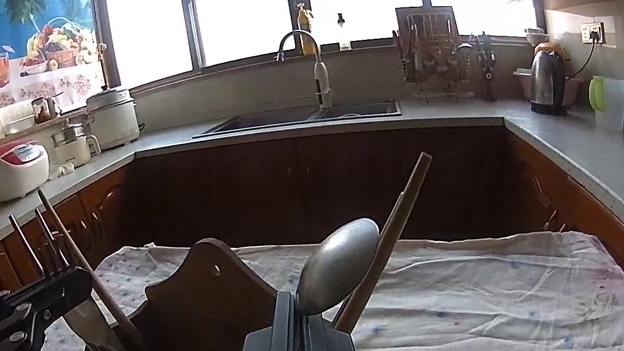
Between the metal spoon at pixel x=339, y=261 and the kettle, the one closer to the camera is the metal spoon.
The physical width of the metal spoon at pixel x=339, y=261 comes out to 1.8cm.
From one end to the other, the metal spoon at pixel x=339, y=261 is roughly 3.9cm.
